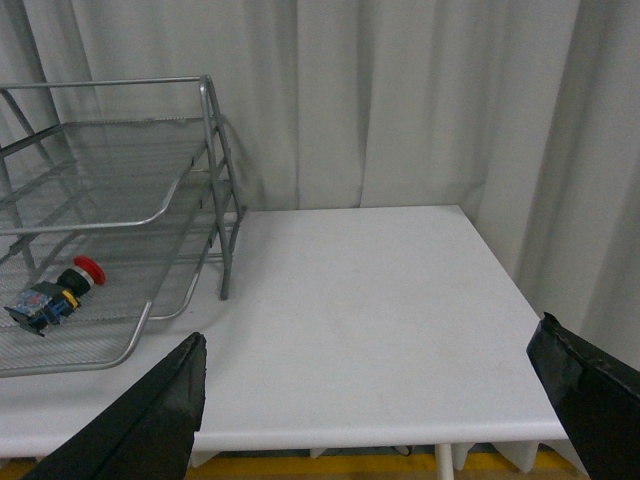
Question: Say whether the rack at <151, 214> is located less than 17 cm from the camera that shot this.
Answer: Nope

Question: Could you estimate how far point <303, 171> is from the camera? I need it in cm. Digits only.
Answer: 72.1

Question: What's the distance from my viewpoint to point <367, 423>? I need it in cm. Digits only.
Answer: 37.7

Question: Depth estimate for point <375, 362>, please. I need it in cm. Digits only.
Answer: 44.3

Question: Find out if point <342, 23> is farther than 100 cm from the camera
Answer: Nope

